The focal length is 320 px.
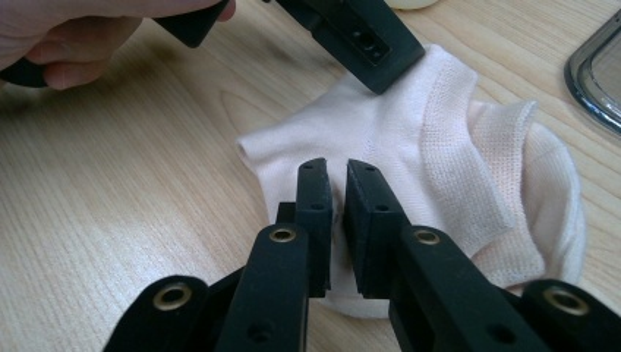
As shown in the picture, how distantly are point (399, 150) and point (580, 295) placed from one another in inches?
2.13

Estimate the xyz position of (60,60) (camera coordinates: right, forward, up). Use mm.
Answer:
(-101, 128, 46)

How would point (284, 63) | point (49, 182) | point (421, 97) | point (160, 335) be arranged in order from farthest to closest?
point (284, 63)
point (49, 182)
point (421, 97)
point (160, 335)

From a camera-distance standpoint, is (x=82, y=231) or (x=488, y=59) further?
(x=488, y=59)

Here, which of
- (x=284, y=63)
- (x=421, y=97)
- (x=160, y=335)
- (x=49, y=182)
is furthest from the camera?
(x=284, y=63)

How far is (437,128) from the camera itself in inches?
3.72

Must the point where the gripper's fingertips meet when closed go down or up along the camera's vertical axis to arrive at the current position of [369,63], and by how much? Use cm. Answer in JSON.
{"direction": "up", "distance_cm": 4.1}

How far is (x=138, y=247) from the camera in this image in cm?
11.4

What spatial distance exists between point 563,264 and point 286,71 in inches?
5.02

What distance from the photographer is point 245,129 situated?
0.137 metres

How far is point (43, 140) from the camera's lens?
13.6 centimetres

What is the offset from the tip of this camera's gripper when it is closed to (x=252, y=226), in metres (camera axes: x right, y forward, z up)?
(-0.030, 0.004, -0.012)

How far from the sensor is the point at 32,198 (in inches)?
4.86

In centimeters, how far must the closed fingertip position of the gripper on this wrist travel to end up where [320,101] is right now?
3.6

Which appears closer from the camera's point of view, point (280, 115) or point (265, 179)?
point (265, 179)

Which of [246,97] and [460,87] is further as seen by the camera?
[246,97]

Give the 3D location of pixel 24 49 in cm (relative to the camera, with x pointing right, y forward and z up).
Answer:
(-10.0, 11.1, 4.4)

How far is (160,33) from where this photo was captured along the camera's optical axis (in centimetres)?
16.6

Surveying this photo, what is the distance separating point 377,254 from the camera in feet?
0.241

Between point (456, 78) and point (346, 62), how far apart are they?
0.035m

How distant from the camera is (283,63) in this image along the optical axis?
0.507 feet

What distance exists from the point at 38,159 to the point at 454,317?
16.1cm

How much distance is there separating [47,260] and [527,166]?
16.0 centimetres

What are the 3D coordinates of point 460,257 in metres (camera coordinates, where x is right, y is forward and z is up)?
(0.030, 0.062, -0.016)

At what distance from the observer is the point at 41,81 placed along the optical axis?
0.134 meters

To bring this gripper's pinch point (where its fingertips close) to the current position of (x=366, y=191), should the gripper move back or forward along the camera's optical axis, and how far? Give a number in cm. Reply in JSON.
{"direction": "back", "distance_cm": 3.4}

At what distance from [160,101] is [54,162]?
0.049 m
